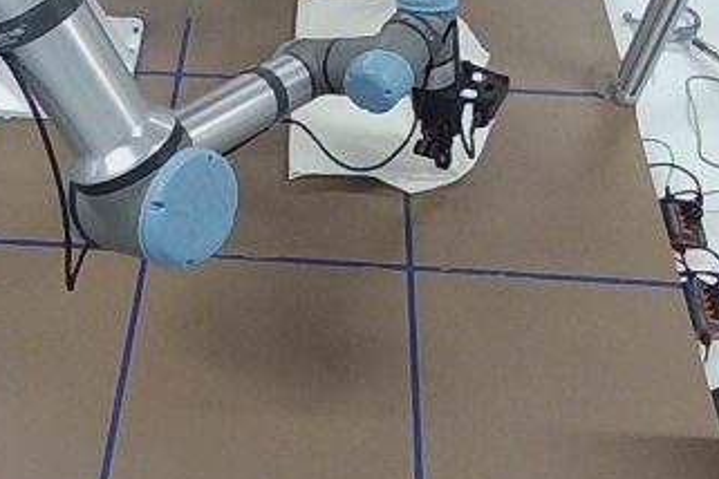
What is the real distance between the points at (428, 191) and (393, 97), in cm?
34.3
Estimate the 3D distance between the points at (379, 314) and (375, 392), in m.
0.129
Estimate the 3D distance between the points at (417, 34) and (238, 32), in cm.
60.7
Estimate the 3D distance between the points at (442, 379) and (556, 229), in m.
0.338
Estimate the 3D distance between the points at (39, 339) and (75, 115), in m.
0.523
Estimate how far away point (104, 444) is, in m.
1.079
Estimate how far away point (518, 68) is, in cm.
150.2
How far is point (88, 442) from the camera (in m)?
1.079
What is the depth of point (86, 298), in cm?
120.6
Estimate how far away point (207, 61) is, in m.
1.512
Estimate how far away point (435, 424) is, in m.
1.092
